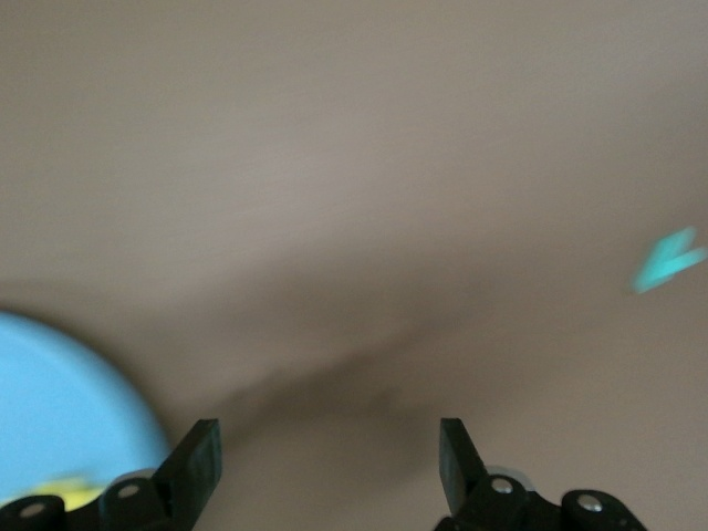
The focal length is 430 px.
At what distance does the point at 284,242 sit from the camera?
227 mm

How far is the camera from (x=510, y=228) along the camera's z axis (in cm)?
24.2

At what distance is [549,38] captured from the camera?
0.237 m

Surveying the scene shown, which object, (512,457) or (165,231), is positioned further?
(512,457)

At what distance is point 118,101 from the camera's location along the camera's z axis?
21.1cm

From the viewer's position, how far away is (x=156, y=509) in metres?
0.098

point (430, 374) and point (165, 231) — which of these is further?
point (430, 374)

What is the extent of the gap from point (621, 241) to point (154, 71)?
0.894ft

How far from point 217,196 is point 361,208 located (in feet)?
0.246

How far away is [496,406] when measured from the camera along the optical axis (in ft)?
0.813

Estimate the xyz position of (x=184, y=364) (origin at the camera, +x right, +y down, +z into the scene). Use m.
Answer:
(-0.091, 0.049, 0.224)

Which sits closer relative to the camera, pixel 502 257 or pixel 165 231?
pixel 165 231

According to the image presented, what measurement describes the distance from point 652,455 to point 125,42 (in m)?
0.378

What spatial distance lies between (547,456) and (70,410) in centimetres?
26.2

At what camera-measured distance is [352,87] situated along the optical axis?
0.738 feet

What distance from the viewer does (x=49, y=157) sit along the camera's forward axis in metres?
0.209

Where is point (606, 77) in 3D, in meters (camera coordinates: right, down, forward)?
(0.142, -0.110, 0.242)
